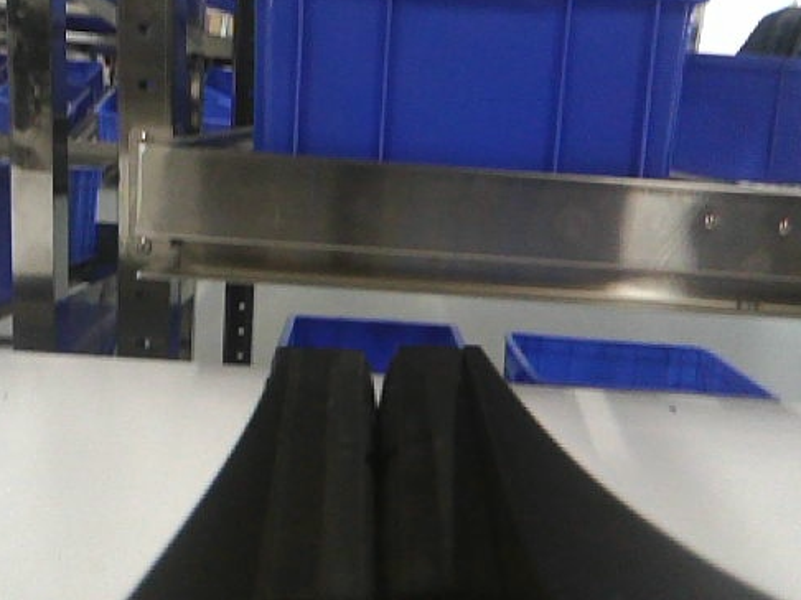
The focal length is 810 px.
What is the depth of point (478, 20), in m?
0.626
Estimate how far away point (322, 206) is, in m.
0.626
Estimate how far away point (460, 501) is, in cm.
8.4
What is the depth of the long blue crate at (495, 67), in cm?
62.6
